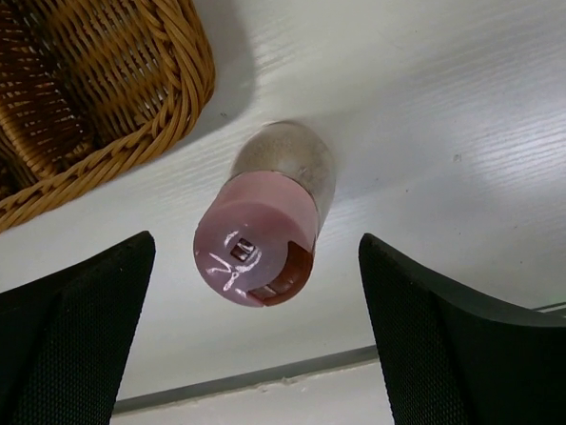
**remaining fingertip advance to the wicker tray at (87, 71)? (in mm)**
118 mm

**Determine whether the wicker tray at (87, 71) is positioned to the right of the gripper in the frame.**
no

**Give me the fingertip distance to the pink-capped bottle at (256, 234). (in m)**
0.014 m

